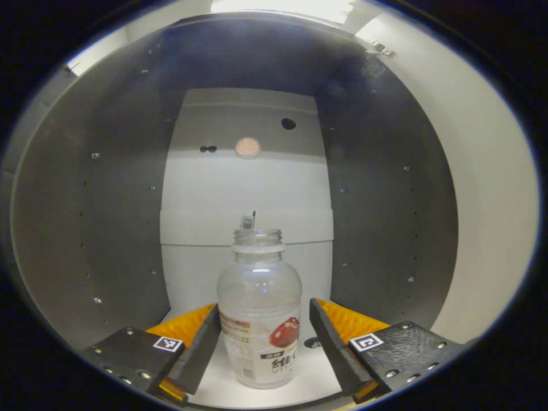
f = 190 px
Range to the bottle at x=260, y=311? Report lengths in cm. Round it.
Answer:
about 9 cm
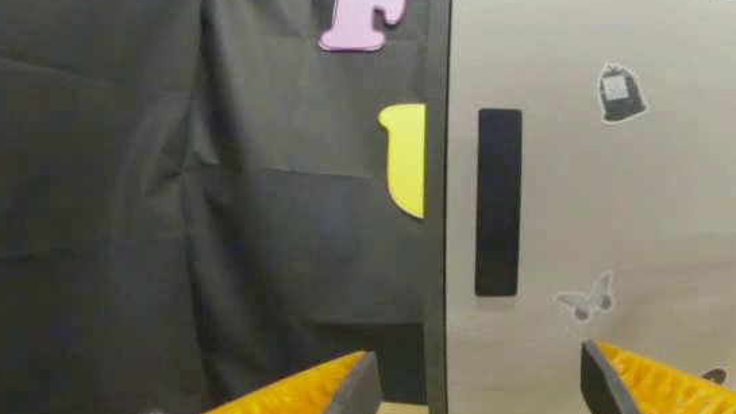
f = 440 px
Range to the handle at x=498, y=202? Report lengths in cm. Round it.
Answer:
about 32 cm
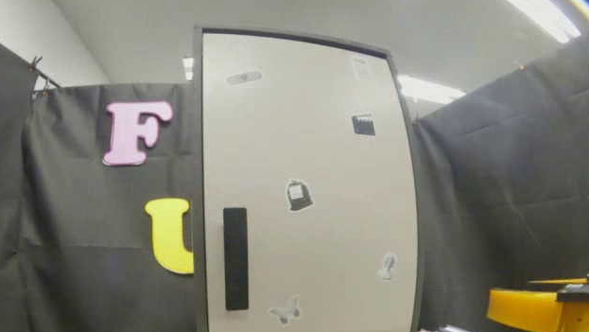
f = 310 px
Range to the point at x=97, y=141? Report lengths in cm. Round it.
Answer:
about 103 cm
